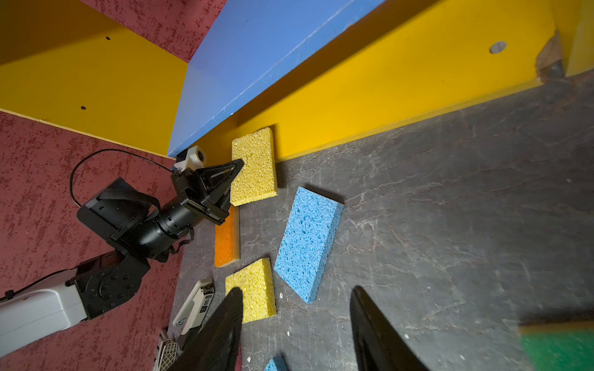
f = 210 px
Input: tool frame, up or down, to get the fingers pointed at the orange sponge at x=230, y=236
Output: In the gripper's frame, the vertical direction toward the orange sponge at x=230, y=236 is down.
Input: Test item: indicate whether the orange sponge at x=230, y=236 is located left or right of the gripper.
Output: Should be left.
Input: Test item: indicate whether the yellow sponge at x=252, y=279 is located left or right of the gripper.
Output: Should be left.
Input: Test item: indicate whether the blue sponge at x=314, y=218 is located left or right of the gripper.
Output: Should be right.
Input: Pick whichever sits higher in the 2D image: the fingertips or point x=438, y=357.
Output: The fingertips are higher in the 2D image.
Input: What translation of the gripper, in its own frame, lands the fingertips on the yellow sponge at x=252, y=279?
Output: It's 6.6 cm to the left, 19.1 cm down and 17.0 cm forward in the gripper's frame.
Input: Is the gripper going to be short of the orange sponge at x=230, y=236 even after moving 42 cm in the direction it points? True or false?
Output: false
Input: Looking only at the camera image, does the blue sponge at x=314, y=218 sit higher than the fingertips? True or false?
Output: True.
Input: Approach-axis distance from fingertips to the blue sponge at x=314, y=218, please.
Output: Estimated 16.0 cm.
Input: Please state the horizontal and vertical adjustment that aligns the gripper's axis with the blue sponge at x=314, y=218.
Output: In the tool frame, pointing the fingers straight at the blue sponge at x=314, y=218 calls for a shift of 2.7 cm to the right and 7.3 cm down.
